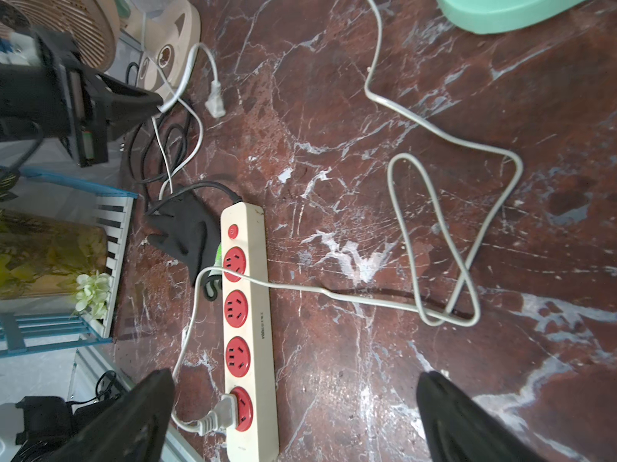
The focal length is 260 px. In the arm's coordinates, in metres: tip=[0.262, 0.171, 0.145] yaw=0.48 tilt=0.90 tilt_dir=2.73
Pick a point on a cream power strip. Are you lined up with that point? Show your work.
Cream power strip: pixel (246, 320)
Where the gripper would land if lowered straight down: (405, 331)
Offset right in the image ≈ -0.149 m
Offset up in the image ≈ -0.001 m
Image right, in the arm's axes = (cos(yaw), sin(yaw)) = (cos(0.48), sin(0.48)) = (0.887, 0.462)
Image up, in the arm's axes = (-sin(yaw), cos(yaw)) = (-0.462, 0.887)
Move = offset right × image right + offset up × image up = -0.149 × (0.887, 0.462) + (-0.001) × (-0.462, 0.887) = (-0.132, -0.070) m
Target = tip + move = (0.262, 0.171) + (-0.132, -0.070) = (0.130, 0.101) m
Distance to move = √((-0.132)² + (-0.070)²) = 0.149 m
Lined up (within 0.02 m)? 0.149 ≥ 0.02, so no
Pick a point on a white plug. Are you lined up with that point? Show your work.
White plug: pixel (223, 414)
Where the gripper would land if lowered straight down: (405, 331)
Offset right in the image ≈ -0.156 m
Offset up in the image ≈ -0.080 m
Image right, in the arm's axes = (cos(yaw), sin(yaw)) = (cos(0.48), sin(0.48)) = (0.887, 0.462)
Image up, in the arm's axes = (-sin(yaw), cos(yaw)) = (-0.462, 0.887)
Move = offset right × image right + offset up × image up = -0.156 × (0.887, 0.462) + (-0.080) × (-0.462, 0.887) = (-0.101, -0.143) m
Target = tip + move = (0.262, 0.171) + (-0.101, -0.143) = (0.161, 0.028) m
Distance to move = √((-0.101)² + (-0.143)²) = 0.175 m
Lined up (within 0.02 m)? 0.175 ≥ 0.02, so no
